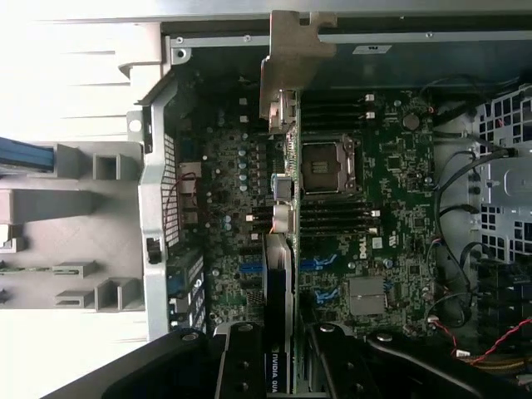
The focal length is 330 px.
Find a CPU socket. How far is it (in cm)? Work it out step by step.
Position in the image: (327, 161)
Endpoints: (330, 140), (330, 193)
Apparent size = 193 - 140 = 53 px
Real size ≈ 6.3 cm
Depth = focal length * real size / apparent size = 330 * 6.3 / 53 = 39.2 cm
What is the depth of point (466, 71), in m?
0.34
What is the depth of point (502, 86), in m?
0.39
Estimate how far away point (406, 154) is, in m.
0.40
